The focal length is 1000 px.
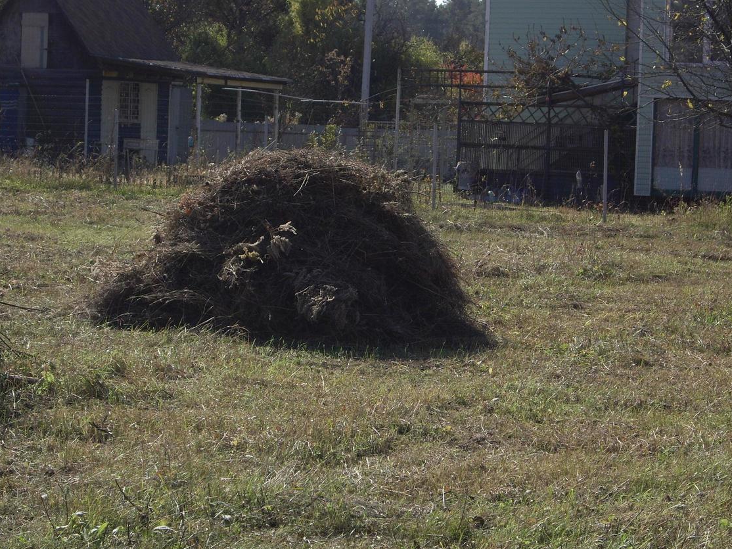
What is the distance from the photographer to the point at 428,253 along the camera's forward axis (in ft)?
28.1

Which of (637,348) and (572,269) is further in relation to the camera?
(572,269)

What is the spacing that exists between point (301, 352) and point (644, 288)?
5.02m

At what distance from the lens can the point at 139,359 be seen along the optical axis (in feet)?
22.5

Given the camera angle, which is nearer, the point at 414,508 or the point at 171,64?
the point at 414,508

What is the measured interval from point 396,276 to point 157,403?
3.21m

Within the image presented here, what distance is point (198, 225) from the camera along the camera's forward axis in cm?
872

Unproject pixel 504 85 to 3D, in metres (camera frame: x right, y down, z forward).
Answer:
(3.68, -5.03, 26.54)

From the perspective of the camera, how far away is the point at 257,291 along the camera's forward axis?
322 inches

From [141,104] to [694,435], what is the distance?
2734 centimetres

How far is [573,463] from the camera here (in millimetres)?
5105

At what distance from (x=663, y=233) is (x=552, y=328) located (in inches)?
334

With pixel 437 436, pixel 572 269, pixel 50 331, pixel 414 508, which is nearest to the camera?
pixel 414 508

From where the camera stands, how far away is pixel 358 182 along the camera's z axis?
8749 millimetres

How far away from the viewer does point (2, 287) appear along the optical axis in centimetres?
931

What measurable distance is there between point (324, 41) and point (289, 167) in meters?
33.7

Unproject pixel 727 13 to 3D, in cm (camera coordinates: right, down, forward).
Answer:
(676, -487, 1854)

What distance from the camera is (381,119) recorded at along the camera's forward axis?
1562 inches

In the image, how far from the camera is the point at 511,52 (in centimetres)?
2812

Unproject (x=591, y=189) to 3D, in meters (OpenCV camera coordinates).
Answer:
(5.28, -1.99, 23.42)

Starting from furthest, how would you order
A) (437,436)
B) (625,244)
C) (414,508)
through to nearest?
(625,244) → (437,436) → (414,508)

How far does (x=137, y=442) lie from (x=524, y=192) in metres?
18.3
